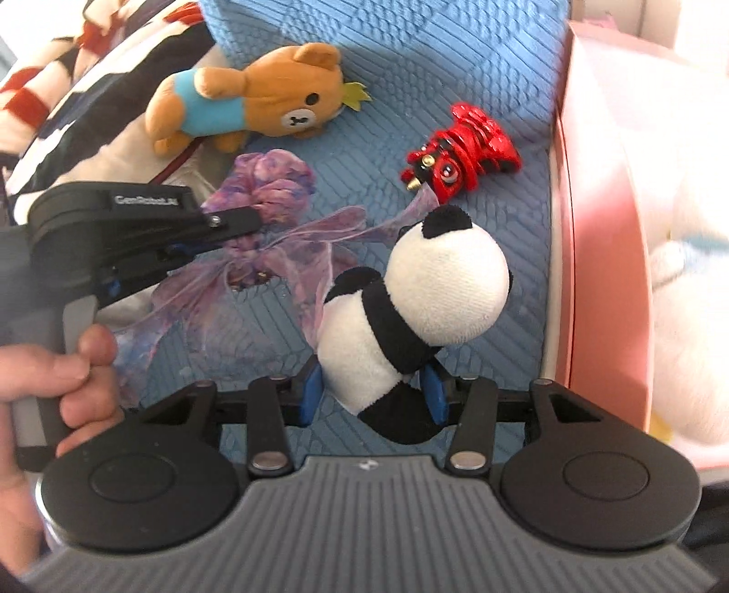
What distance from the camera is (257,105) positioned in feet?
0.857

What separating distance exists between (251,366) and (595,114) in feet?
0.970

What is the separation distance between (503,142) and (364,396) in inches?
8.06

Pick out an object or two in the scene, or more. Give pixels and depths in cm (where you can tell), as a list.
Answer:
- pink box (597, 192): 15.4 cm
- striped cloth (59, 82)
- plush panda (437, 292): 9.4 cm

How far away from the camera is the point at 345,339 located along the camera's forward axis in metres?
0.109

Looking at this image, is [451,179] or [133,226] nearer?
[133,226]

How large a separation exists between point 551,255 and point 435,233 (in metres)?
0.178

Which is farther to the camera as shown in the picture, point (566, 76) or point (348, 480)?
point (566, 76)

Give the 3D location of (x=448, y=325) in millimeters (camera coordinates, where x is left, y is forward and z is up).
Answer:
(-22, 96, -10)

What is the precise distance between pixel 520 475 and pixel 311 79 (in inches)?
12.33

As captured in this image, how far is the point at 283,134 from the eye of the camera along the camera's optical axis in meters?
0.299

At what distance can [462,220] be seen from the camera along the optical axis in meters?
0.095

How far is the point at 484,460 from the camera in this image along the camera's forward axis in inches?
2.27

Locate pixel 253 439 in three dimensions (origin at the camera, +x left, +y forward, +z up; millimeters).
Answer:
(25, 64, -31)

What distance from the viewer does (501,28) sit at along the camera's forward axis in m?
0.186

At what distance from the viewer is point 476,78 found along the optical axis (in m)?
0.238

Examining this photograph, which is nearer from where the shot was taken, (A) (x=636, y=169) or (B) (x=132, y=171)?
(A) (x=636, y=169)

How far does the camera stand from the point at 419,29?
0.219m
